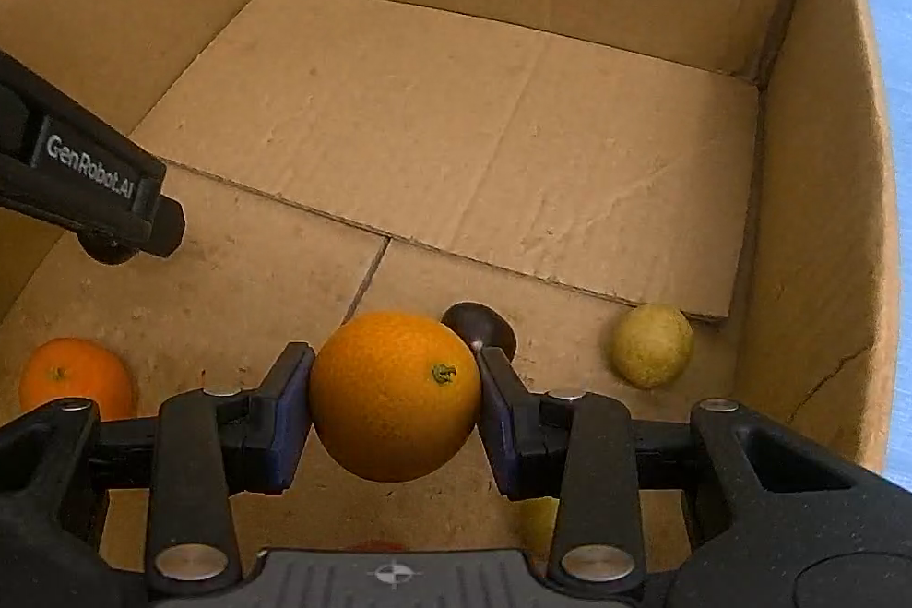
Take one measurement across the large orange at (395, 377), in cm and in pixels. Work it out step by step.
Physical span ≈ 3.2 cm
Opposite edges: (395, 311), (395, 482)
Apparent span = 482 − 311 = 171 px
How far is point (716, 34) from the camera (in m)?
0.27
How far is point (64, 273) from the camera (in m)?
0.26
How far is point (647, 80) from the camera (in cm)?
28.5
